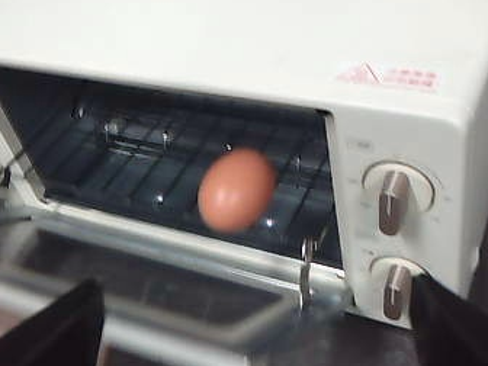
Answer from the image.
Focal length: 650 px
To fit around the egg, the fingers should spread six centimetres.
